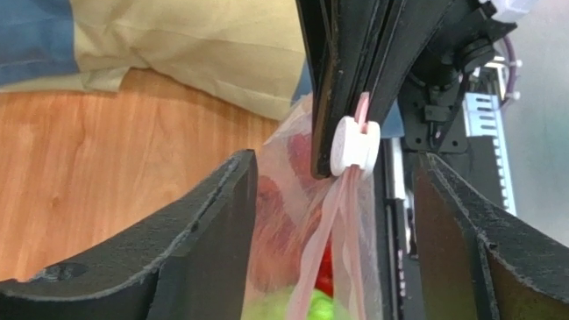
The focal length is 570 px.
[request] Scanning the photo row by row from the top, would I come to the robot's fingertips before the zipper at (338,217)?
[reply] Yes.
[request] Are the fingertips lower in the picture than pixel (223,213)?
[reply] No.
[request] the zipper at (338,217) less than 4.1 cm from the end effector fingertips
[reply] Yes.
